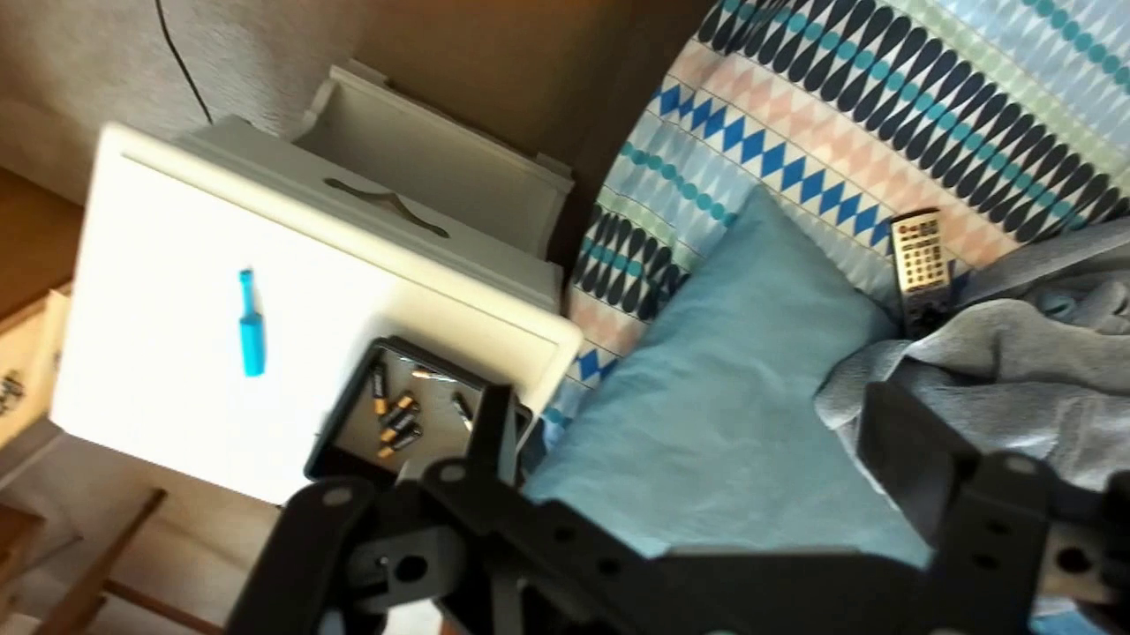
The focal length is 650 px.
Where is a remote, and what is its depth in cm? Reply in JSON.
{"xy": [920, 261], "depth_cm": 68.9}
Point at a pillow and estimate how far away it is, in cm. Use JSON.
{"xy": [700, 459], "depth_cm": 67.2}
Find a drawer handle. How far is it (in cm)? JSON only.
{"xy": [374, 197], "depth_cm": 71.9}
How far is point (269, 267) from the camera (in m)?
0.61
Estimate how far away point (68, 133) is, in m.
1.21
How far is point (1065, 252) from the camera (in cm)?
66.7
